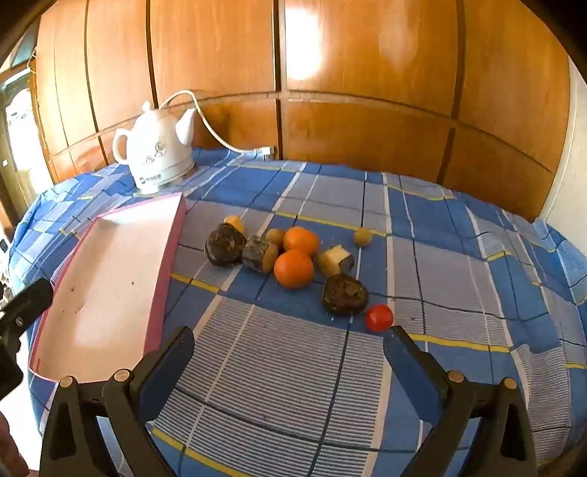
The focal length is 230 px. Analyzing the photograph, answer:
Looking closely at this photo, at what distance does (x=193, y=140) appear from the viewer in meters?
0.567

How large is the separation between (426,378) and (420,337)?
6.06 inches

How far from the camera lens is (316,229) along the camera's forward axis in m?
0.315

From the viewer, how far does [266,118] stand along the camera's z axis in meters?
0.488

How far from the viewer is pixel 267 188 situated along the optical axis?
403 millimetres

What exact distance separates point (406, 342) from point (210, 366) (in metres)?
0.157

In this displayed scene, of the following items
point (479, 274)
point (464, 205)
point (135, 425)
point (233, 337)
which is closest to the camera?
point (135, 425)

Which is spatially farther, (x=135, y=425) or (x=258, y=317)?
(x=258, y=317)

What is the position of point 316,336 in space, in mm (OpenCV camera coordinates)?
(21, 87, 192)

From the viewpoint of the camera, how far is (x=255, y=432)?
121mm

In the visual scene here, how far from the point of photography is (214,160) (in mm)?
540

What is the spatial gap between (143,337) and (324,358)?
174 mm

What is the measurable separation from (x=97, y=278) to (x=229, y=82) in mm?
493

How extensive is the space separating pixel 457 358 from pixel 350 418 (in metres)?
0.124

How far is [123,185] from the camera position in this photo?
0.464 metres

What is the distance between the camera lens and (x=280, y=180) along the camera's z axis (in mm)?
431

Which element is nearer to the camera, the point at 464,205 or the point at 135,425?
the point at 135,425

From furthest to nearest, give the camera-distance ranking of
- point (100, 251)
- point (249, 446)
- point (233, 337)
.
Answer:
point (100, 251) → point (233, 337) → point (249, 446)

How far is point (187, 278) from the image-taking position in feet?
0.783

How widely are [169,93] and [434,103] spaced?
66.0cm

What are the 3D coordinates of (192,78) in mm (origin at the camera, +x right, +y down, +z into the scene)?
(-254, -420, 445)

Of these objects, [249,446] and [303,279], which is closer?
[249,446]

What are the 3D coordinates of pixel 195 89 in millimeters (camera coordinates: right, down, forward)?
(-247, -392, 465)
